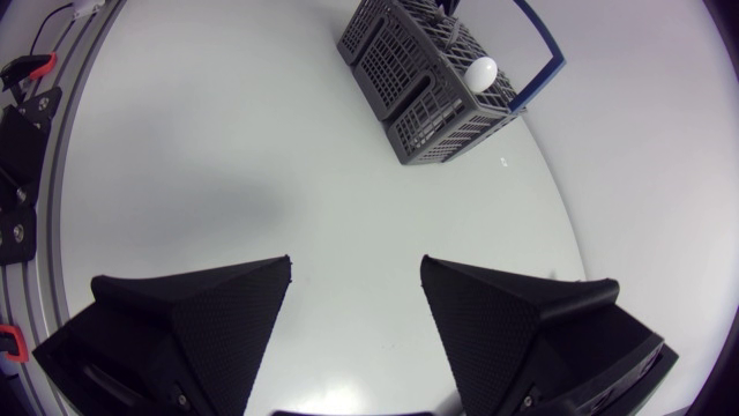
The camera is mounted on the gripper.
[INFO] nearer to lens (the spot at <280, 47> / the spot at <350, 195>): The spot at <350, 195>
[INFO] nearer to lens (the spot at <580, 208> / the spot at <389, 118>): The spot at <389, 118>
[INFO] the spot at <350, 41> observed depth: 31 centimetres
